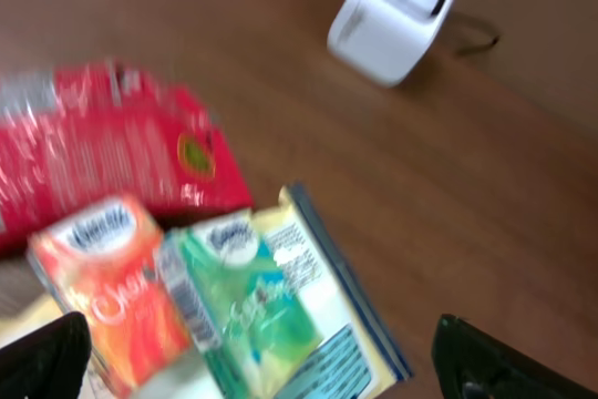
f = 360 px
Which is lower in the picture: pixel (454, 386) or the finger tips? pixel (454, 386)
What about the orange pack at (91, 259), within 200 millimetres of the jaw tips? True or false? true
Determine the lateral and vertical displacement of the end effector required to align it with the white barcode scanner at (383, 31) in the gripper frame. 112 millimetres right, then 75 millimetres up
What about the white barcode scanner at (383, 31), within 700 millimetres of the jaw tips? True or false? true
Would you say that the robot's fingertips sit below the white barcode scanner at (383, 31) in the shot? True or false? true
